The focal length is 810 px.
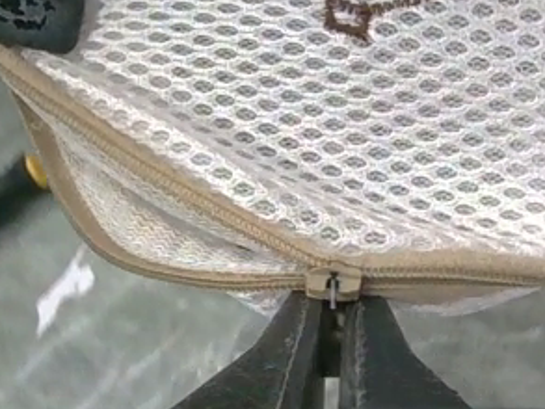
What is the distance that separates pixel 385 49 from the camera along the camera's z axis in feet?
0.48

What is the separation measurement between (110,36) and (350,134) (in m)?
0.05

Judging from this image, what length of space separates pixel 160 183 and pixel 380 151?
0.04m

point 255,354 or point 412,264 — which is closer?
point 255,354

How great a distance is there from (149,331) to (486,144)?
207mm

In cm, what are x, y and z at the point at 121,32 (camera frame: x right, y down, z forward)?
(-2.8, -3.3, 15.8)

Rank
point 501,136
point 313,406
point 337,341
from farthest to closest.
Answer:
1. point 501,136
2. point 337,341
3. point 313,406

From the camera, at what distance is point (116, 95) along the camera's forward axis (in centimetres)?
15.4

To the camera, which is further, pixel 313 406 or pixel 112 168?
pixel 112 168

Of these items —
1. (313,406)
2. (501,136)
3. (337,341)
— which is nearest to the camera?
(313,406)

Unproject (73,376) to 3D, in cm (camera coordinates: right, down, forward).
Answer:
(-7.7, 6.7, 32.8)

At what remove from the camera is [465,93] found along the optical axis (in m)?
0.14

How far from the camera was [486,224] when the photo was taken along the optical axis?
14.1cm

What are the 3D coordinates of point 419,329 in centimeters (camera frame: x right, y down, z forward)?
(5.3, 4.5, 28.5)

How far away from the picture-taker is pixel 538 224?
0.14 m

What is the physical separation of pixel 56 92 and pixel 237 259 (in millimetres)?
47

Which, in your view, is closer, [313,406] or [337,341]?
[313,406]

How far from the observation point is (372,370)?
0.319ft

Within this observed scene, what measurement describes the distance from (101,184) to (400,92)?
2.29 inches

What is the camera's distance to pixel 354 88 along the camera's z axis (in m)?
0.15

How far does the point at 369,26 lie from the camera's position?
0.484ft

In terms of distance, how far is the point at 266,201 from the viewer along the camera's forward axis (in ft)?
0.48

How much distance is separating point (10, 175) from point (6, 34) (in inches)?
7.63
